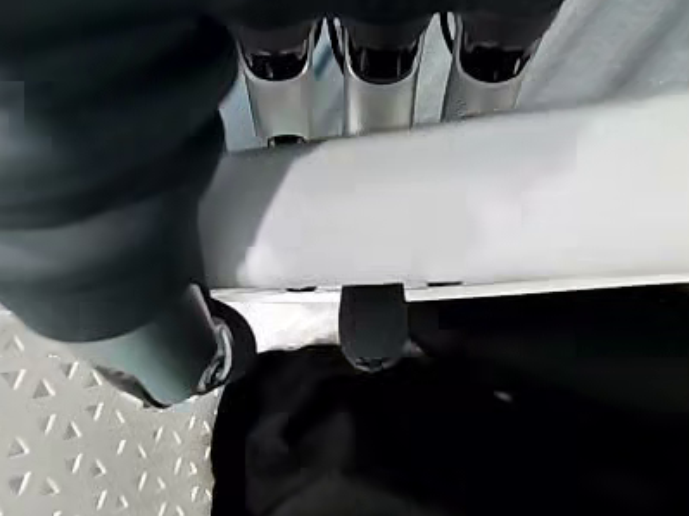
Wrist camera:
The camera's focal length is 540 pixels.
How far does the camera sit from the point at (x=26, y=68)?
[A] 0.5 cm
[B] 4.4 cm
[C] 1.1 cm
[D] 2.2 cm
Answer:
[B] 4.4 cm
How far does the camera sit from the point at (x=158, y=204)?
[A] 6.3 cm
[B] 11.4 cm
Answer:
[A] 6.3 cm
How far does the camera sit from the point at (x=171, y=278)?
[A] 4.1 cm
[B] 7.3 cm
Answer:
[B] 7.3 cm
How far does the camera sit from the point at (x=587, y=187)?
[A] 14.0 cm
[B] 7.4 cm
[C] 3.9 cm
Answer:
[B] 7.4 cm
How far does the camera sit from the point at (x=491, y=132)?
[A] 2.3 cm
[B] 4.2 cm
[C] 7.6 cm
[D] 13.8 cm
Answer:
[C] 7.6 cm
How far does the camera sit from the point at (x=213, y=204)?
[A] 9.1 cm
[B] 3.5 cm
[C] 5.6 cm
[D] 2.2 cm
Answer:
[A] 9.1 cm
Quick check: how far is the point at (x=158, y=204) from the point at (x=587, y=187)?
[A] 5.5 cm
[B] 3.4 cm
Answer:
[A] 5.5 cm
How far back from the lens is the point at (x=211, y=104)?
[A] 4.1 cm
[B] 6.3 cm
[C] 9.5 cm
Answer:
[B] 6.3 cm
